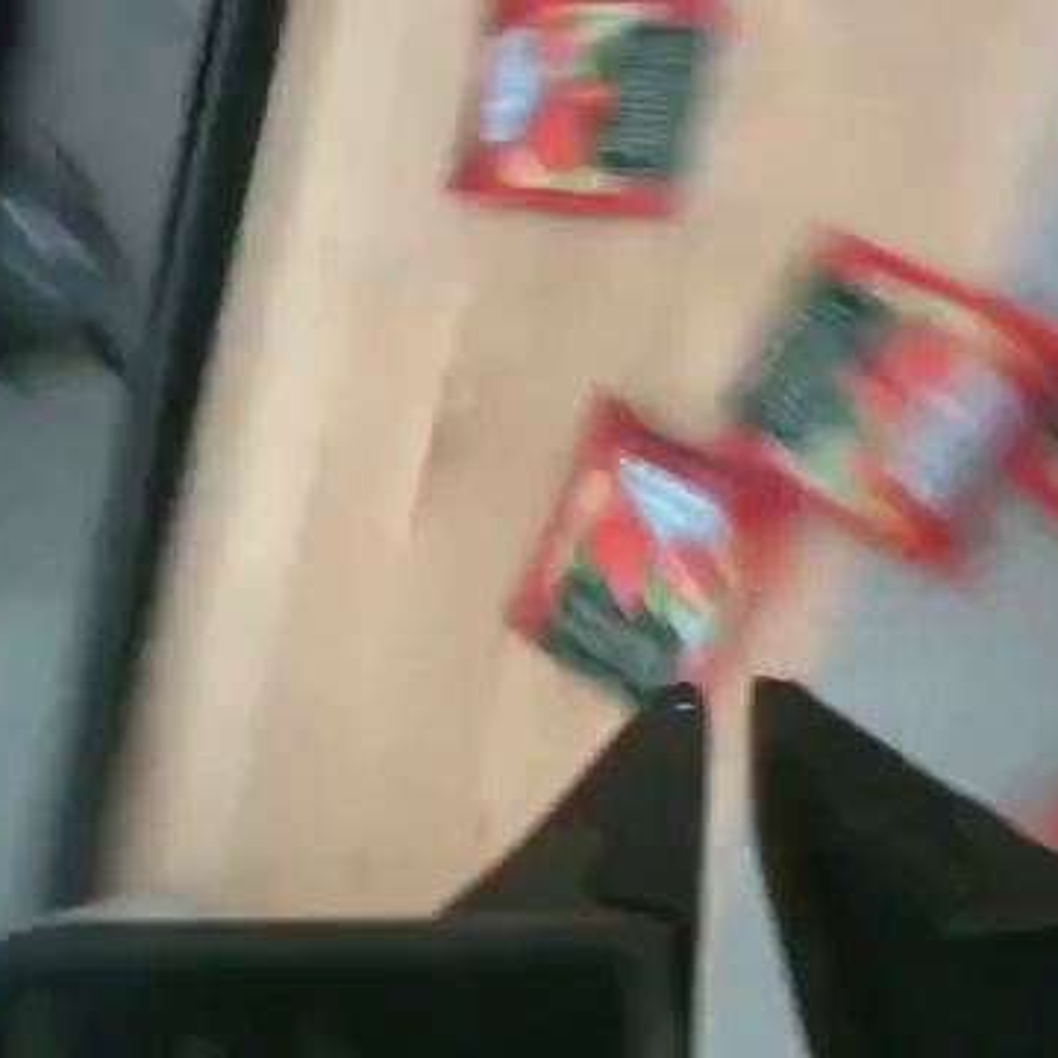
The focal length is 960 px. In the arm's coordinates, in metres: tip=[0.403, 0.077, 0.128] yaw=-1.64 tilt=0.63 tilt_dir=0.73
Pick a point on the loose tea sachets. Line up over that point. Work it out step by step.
Loose tea sachets: pixel (900, 398)
Spot straight below the gripper: (925, 656)
Error right in the image ≈ -0.003 m
Error up in the image ≈ 0.060 m
Image right, in the arm's axes = (cos(yaw), sin(yaw)) = (cos(-1.64), sin(-1.64)) = (-0.069, -0.998)
Image up, in the arm's axes = (-sin(yaw), cos(yaw)) = (0.998, -0.069)
Move = error right · image right + error up · image up = -0.003 · (-0.069, -0.998) + 0.060 · (0.998, -0.069) = (0.060, -0.001) m
Goal = tip + move = (0.403, 0.077) + (0.060, -0.001) = (0.463, 0.076) m
Length of the move = √(0.060² + (-0.001)²) = 0.060 m
Lined up before the move (within 0.02 m)? 0.060 ≥ 0.02, so no
